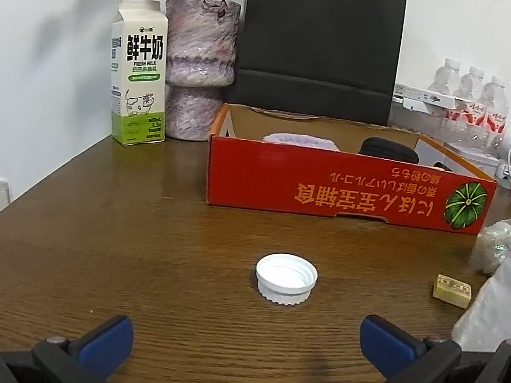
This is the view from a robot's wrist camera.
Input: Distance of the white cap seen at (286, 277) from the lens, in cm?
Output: 23.1 cm
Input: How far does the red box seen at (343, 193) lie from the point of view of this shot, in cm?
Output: 34.3 cm
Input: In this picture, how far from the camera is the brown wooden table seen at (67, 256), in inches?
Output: 9.9 in
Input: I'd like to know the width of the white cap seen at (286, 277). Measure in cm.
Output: 4.1 cm
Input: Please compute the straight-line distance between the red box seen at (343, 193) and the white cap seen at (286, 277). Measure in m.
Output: 0.148 m
